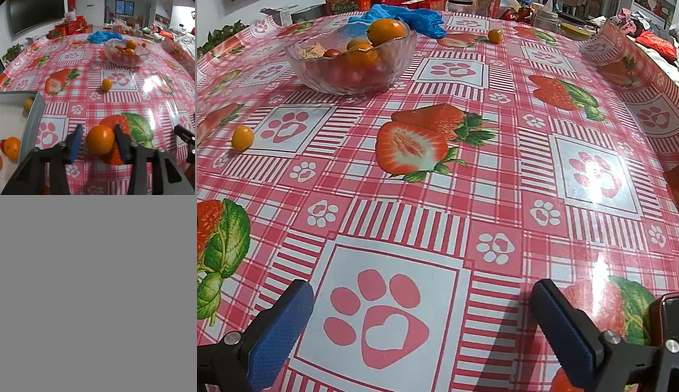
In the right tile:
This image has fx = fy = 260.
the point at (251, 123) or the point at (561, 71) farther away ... The point at (561, 71).
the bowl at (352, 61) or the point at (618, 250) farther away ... The bowl at (352, 61).
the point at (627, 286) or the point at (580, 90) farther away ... The point at (580, 90).
